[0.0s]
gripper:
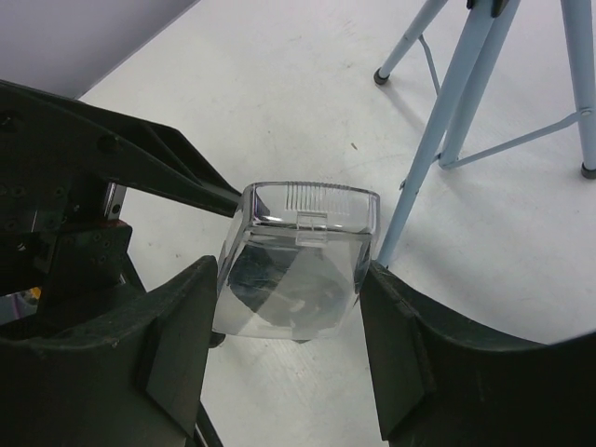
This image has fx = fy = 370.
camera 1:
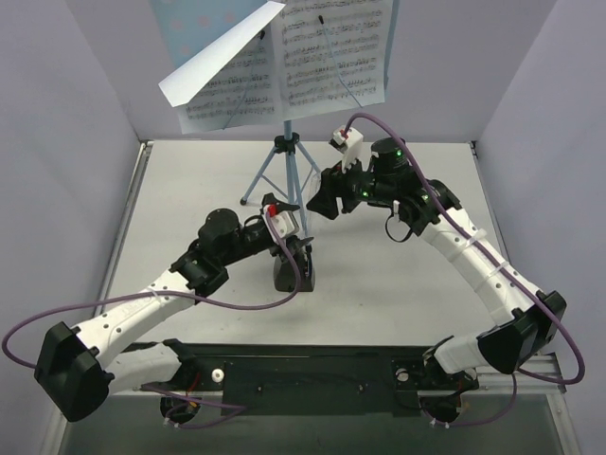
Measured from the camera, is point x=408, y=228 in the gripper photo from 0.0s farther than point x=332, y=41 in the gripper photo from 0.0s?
No
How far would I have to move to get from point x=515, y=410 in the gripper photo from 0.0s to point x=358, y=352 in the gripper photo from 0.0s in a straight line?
389 mm
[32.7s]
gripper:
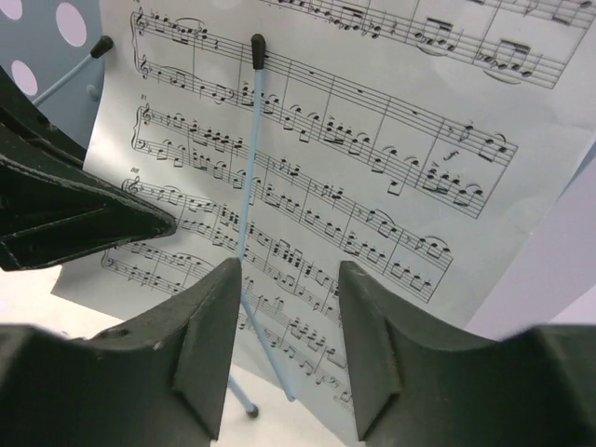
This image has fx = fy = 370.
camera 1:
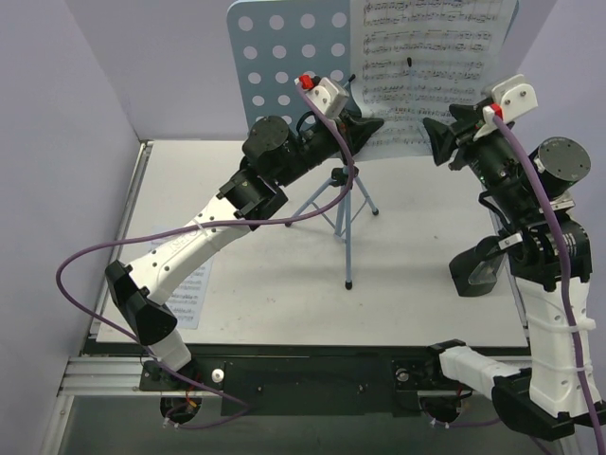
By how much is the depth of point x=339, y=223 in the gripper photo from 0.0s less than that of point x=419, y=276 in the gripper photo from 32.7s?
70 mm
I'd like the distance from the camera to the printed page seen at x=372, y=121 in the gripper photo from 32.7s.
147 mm
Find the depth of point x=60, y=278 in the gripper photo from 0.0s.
186 mm
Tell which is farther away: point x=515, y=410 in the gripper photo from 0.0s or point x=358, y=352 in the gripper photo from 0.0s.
Point x=358, y=352 in the gripper photo from 0.0s
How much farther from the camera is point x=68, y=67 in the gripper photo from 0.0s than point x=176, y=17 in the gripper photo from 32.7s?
477 mm
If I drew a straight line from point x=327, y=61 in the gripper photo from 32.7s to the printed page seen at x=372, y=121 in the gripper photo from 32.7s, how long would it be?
29 mm
